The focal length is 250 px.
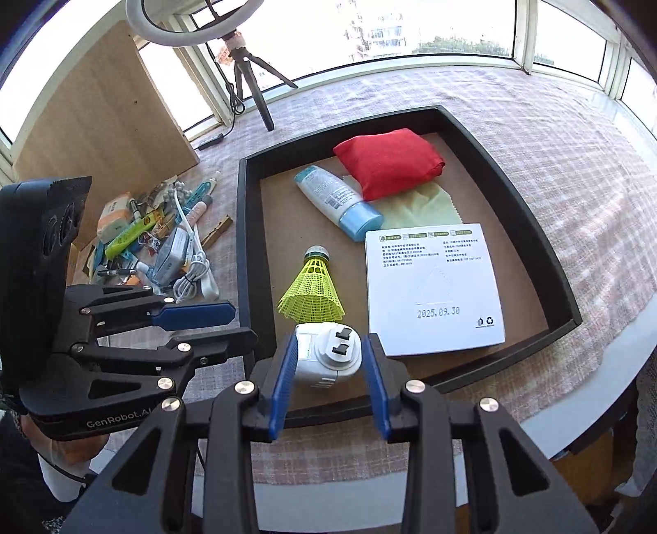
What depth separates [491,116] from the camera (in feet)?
1.07

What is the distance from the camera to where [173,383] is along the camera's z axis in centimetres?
8.5

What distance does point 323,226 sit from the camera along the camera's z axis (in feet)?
0.97

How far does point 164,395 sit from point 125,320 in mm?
78

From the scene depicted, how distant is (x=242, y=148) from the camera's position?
16.53 inches

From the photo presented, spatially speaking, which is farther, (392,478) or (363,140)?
(363,140)

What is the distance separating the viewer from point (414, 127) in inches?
12.53

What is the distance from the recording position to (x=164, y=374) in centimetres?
9.1

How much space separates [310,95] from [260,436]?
0.59 meters

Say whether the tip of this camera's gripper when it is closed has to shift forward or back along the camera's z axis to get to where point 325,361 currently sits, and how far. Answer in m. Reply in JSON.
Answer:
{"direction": "forward", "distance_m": 0.032}

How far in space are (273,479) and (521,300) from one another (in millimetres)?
320

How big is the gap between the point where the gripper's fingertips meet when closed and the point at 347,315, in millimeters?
119

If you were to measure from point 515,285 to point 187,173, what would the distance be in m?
0.59

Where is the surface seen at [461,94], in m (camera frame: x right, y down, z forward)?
(0.270, -0.366, 0.367)

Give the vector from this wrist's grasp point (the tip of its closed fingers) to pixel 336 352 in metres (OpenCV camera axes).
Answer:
(0.003, 0.014, 0.029)

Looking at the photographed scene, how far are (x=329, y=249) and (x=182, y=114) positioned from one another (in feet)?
1.80

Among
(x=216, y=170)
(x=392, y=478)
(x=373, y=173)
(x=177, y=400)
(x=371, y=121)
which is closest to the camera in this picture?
(x=177, y=400)

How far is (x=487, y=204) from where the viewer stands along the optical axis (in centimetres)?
25.9

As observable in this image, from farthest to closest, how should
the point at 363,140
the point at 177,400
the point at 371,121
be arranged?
1. the point at 371,121
2. the point at 363,140
3. the point at 177,400

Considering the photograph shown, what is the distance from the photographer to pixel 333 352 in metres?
0.16

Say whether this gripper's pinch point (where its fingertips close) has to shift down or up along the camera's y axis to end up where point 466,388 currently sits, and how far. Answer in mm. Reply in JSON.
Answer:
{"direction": "down", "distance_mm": 71}

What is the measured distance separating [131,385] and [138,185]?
21.95 inches

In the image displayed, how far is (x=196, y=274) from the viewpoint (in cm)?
28.2

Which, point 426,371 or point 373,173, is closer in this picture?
point 426,371

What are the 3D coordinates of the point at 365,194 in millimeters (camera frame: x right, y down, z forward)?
(39, -85, 262)

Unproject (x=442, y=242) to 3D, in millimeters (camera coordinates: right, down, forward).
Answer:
(104, -29, 216)

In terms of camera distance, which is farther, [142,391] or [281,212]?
[281,212]
